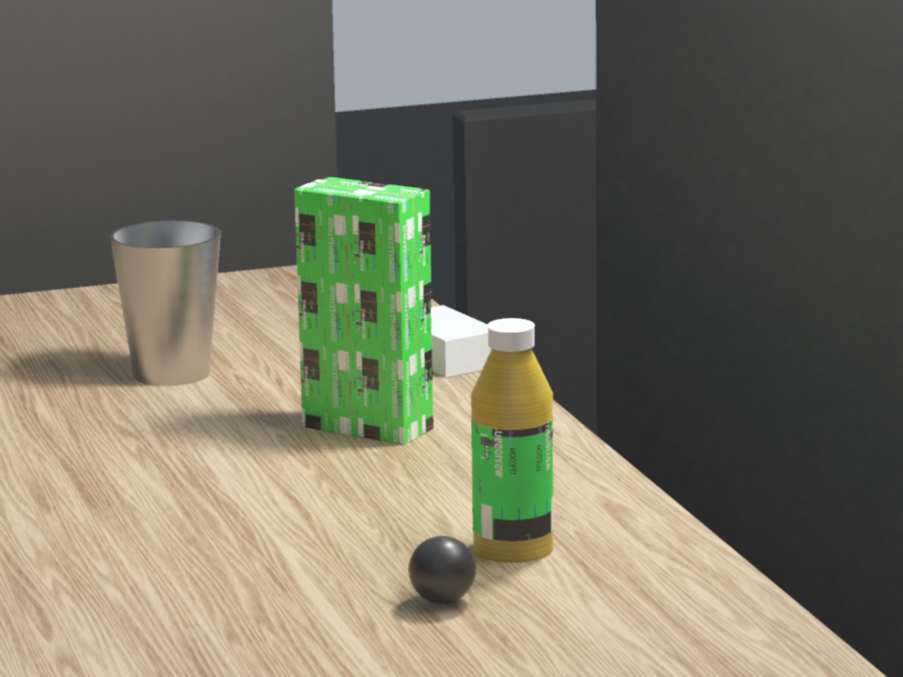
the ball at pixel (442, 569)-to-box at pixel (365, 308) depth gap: 1 foot.
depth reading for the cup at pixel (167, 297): 8 feet.
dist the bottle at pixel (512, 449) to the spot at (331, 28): 3 feet.
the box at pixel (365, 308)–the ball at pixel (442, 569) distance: 1 foot.
